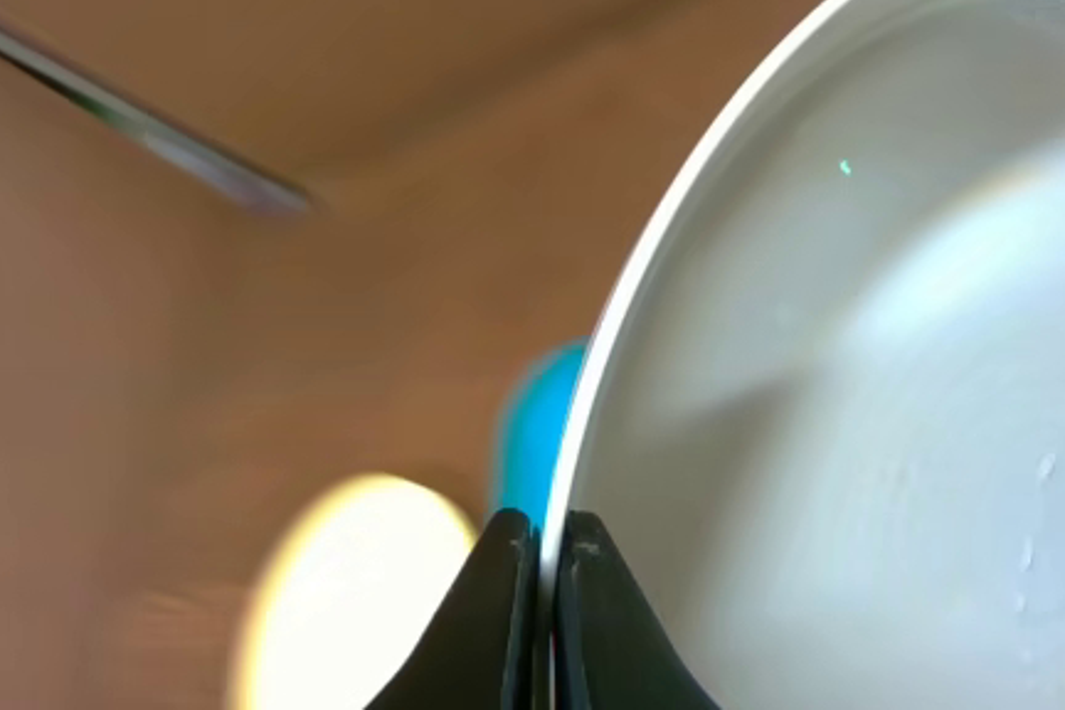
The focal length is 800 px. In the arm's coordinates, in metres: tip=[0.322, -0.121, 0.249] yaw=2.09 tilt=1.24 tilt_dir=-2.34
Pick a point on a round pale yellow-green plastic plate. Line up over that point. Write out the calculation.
Round pale yellow-green plastic plate: pixel (358, 587)
Spot straight below the gripper: below the image
Gap right in the image ≈ -0.336 m
Gap up in the image ≈ 0.119 m
Image right, in the arm's axes = (cos(yaw), sin(yaw)) = (cos(2.09), sin(2.09)) = (-0.496, 0.868)
Image up, in the arm's axes = (-sin(yaw), cos(yaw)) = (-0.868, -0.496)
Move = gap right × image right + gap up × image up = -0.336 × (-0.496, 0.868) + 0.119 × (-0.868, -0.496) = (0.063, -0.351) m
New position = tip + move = (0.322, -0.121) + (0.063, -0.351) = (0.385, -0.472) m
Length of the move = √(0.063² + (-0.351)²) = 0.357 m
Lined up to begin with (within 0.02 m)? 0.357 ≥ 0.02, so no
